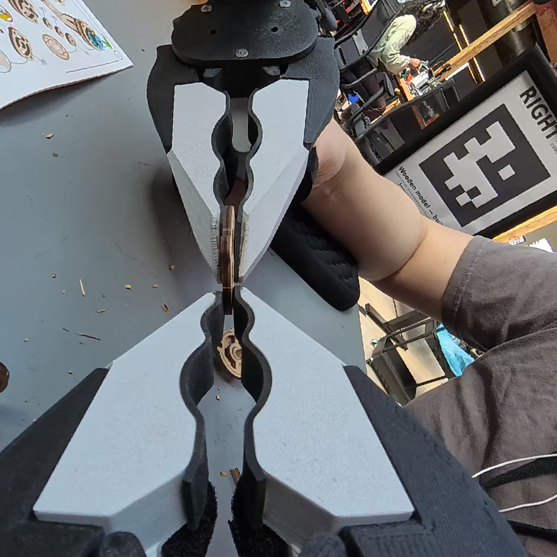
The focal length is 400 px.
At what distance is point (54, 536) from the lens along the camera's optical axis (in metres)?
0.05

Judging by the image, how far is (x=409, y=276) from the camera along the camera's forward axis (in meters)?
0.46

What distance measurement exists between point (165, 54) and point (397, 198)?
27.8 cm

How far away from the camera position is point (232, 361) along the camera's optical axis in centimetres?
21.1

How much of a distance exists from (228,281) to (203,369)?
0.05m

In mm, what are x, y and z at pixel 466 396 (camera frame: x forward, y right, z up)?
(408, 184, -121)

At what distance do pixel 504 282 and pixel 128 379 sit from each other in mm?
425

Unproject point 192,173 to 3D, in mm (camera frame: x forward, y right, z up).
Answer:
(172, -38, 43)

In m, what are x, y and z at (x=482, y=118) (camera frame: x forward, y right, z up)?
(0.774, 0.342, 0.266)

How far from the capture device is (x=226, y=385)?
0.21 metres

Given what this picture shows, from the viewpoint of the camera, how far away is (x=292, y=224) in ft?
1.11

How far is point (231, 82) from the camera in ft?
0.70

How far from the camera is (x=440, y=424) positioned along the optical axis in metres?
0.40

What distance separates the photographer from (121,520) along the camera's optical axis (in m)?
0.06

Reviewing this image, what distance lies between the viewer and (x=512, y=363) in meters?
0.40
